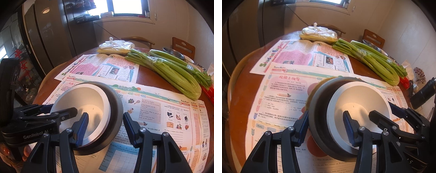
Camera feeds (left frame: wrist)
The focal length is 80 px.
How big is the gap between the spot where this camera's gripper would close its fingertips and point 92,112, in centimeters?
3.6

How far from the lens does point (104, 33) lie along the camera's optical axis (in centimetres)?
103.2

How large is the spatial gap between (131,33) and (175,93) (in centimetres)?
113.8

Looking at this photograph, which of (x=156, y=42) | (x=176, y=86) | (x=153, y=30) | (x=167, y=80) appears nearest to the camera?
(x=176, y=86)

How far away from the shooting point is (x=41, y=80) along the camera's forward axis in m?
1.38

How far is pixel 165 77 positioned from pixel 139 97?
15.6 centimetres

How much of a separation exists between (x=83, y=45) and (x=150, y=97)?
100.1 centimetres

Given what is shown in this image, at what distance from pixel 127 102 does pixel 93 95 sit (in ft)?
0.37

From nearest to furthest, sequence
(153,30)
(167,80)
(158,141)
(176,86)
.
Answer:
(158,141) → (176,86) → (167,80) → (153,30)

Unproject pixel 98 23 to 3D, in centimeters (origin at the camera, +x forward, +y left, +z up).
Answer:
(92.2, 11.7, 107.4)

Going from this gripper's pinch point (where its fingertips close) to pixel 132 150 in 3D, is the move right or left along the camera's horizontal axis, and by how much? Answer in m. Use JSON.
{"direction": "right", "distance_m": 0.055}

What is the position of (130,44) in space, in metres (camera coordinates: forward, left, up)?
(0.449, -0.159, 0.322)

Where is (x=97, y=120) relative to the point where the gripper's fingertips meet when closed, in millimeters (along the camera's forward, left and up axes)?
(13, 16, -12)

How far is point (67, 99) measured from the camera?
0.489 ft

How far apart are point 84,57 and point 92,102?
0.41 m

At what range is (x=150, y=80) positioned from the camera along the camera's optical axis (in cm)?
27.4

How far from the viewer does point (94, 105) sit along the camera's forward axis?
6.30 inches

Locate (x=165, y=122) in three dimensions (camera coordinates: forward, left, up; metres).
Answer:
(0.163, -0.154, -0.076)

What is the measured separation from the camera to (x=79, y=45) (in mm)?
825

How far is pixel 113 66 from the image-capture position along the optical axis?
358 mm

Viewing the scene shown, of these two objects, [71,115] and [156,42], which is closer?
[71,115]

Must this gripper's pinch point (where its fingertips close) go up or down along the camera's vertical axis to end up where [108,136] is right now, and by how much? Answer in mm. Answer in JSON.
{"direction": "down", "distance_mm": 21}

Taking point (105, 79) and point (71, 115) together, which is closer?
point (71, 115)

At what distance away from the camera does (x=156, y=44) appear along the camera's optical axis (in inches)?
35.16

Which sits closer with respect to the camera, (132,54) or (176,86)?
(176,86)

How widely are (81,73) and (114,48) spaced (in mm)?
234

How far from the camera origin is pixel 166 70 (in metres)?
0.24
